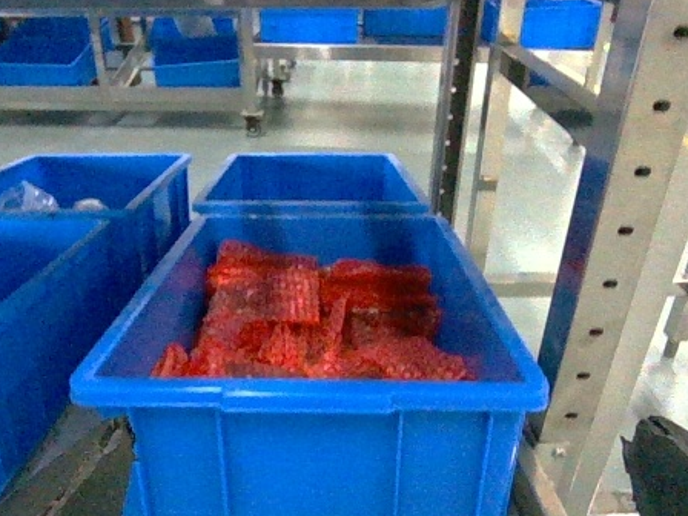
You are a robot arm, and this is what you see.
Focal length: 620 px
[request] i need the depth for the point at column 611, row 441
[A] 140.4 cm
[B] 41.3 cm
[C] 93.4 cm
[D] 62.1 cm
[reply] D
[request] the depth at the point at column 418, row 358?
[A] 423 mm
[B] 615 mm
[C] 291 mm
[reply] B
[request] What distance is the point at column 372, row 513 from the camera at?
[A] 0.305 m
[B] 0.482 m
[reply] B
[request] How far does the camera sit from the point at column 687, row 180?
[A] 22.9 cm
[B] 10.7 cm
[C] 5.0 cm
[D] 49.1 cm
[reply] D
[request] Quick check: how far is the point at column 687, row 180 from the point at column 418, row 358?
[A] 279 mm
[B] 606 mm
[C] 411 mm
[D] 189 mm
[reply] A
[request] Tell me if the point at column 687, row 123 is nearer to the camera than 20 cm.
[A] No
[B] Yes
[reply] A
